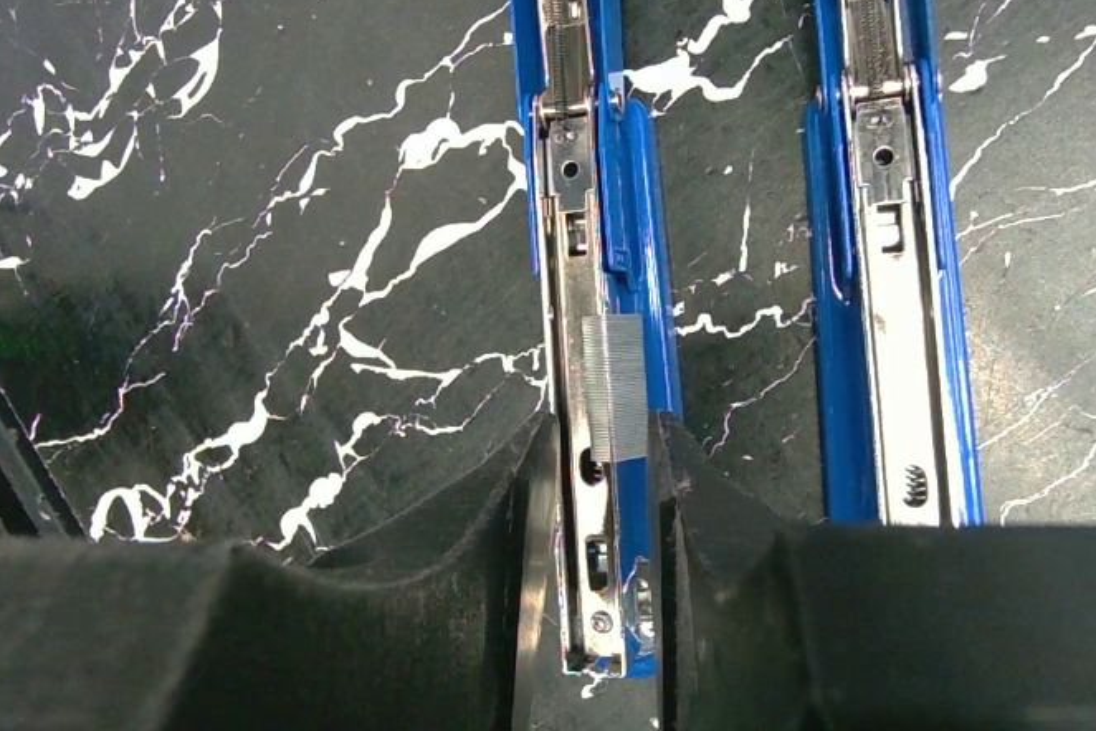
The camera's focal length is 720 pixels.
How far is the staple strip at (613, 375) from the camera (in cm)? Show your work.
Actual size ≈ 3.3 cm
Endpoints: (610, 315), (618, 462)
Apparent size = √((618 - 610)² + (462 - 315)²) = 147 px
Distance from the camera = focal length × actual size / apparent size = 720 × 3.3 / 147 = 16.2 cm
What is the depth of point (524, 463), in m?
0.11
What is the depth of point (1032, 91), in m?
0.17
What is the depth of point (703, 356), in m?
0.19
